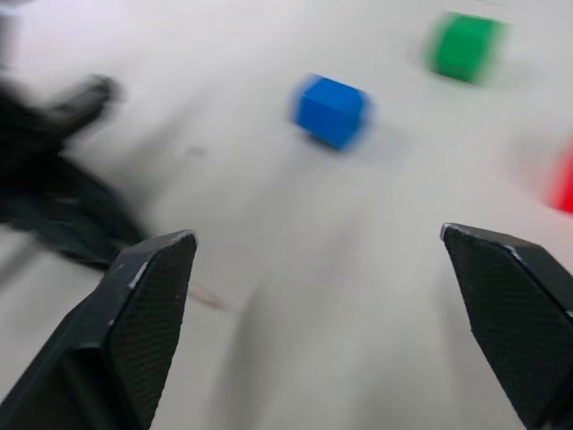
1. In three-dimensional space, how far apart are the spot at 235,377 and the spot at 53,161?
around 123 millimetres
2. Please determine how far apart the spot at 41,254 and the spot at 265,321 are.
around 124 millimetres
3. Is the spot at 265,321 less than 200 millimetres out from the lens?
yes
